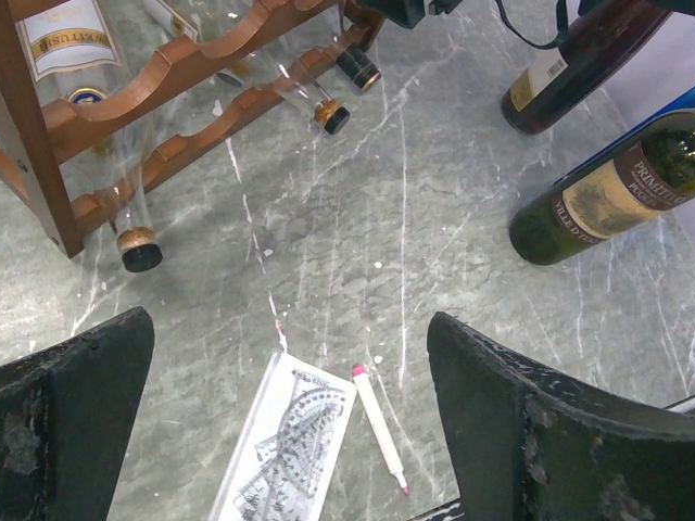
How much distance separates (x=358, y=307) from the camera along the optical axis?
0.448 m

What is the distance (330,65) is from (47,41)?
29.1cm

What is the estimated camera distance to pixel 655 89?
2.420 ft

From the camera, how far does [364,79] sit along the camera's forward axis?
1.697 feet

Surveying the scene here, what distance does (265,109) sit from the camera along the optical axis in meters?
0.482

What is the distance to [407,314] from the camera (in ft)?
1.525

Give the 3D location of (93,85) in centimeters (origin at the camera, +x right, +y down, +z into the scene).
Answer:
(-19.0, -13.1, 33.4)

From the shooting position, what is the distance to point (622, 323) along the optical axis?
569 mm

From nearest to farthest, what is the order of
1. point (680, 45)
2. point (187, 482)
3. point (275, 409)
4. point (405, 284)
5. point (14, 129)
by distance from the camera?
1. point (14, 129)
2. point (187, 482)
3. point (275, 409)
4. point (405, 284)
5. point (680, 45)

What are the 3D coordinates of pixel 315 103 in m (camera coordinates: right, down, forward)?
(-0.032, -0.153, 0.458)

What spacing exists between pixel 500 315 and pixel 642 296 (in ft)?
0.719

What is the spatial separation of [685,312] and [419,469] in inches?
16.95

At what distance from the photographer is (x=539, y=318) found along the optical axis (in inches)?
20.65

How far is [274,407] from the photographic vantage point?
0.382 meters

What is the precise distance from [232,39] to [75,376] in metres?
0.312

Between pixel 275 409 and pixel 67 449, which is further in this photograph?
pixel 275 409

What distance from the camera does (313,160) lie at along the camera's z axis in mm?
493

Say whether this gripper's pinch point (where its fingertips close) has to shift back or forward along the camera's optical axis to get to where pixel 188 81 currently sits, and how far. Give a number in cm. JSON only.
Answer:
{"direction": "forward", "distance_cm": 17.2}

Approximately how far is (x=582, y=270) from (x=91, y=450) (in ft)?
1.909

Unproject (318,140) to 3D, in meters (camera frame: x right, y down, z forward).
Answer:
(-0.032, -0.129, 0.505)

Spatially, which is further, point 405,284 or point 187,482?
point 405,284

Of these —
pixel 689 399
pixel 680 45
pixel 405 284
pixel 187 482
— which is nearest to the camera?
pixel 187 482

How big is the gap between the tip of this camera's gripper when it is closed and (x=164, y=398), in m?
0.257

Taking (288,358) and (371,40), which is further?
(371,40)

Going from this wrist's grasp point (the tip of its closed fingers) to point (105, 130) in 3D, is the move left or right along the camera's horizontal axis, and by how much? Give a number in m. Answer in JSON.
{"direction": "left", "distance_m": 0.134}

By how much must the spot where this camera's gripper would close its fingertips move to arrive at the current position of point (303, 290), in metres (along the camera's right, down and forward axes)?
(-0.023, 0.009, 0.285)

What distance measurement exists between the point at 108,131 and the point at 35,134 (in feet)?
0.199
